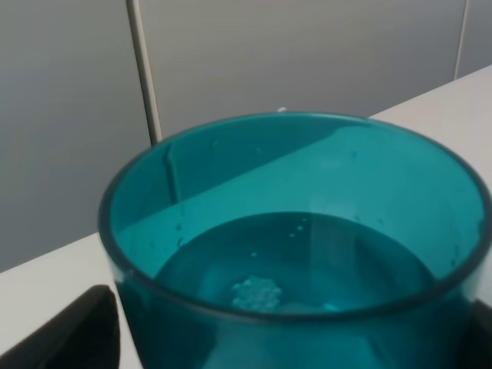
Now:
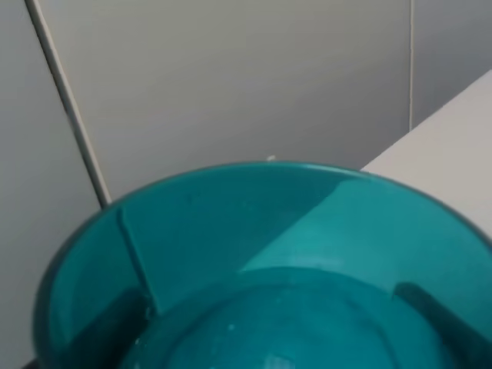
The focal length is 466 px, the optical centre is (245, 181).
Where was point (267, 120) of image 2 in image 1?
[314, 53]
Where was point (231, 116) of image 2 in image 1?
[280, 40]
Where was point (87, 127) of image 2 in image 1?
[144, 17]
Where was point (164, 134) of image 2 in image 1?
[214, 43]
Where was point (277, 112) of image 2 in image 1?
[325, 47]
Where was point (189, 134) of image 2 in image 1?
[238, 49]
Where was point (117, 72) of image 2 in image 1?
out of view
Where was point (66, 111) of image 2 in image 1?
out of view
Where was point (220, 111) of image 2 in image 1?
[271, 33]
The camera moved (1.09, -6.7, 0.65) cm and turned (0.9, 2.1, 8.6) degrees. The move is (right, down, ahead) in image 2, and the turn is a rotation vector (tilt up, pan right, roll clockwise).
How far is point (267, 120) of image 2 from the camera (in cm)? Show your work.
Match in image 1: (314, 53)
Lens distortion: small
Without the rotation = (314, 53) rotated by (-0.9, -2.1, -8.6) degrees = (277, 54)
Disparity in y = 54 − 120 = -66 px
Pixels from centre = 54 − 181 = -127 px
Depth = (focal length × move down − pixels from centre × move ahead) ÷ disparity = (466 × (-6.7) − (-127) × 0.65) ÷ (-66) = (-3122.2 − (-82.55)) ÷ (-66) = -3039.65 ÷ (-66) = 46.1 cm
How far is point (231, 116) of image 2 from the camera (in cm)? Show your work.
Match in image 1: (280, 40)
Lens distortion: small
Without the rotation = (280, 40) rotated by (-0.9, -2.1, -8.6) degrees = (242, 46)
Disparity in y = 46 − 116 = -70 px
Pixels from centre = 46 − 181 = -135 px
Depth = (focal length × move down − pixels from centre × move ahead) ÷ disparity = (466 × (-6.7) − (-135) × 0.65) ÷ (-70) = (-3122.2 − (-87.75)) ÷ (-70) = -3034.45 ÷ (-70) = 43.3 cm
